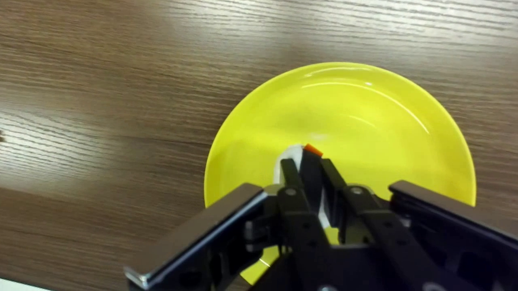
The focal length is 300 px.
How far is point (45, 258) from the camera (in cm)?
27.8
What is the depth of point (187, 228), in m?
0.102
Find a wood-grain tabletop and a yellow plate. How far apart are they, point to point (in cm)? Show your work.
Wood-grain tabletop: pixel (100, 133), depth ~ 24.9 cm
Yellow plate: pixel (376, 121), depth ~ 21.5 cm
Difference in the image plane ~ 21.8 cm
Depth difference = 24.9 - 21.5 = 3.4 cm
Total distance = sqrt(difference in the image plane**2 + depth difference**2) = sqrt(21.8**2 + 3.4**2) = 22.1 cm
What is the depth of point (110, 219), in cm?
26.2
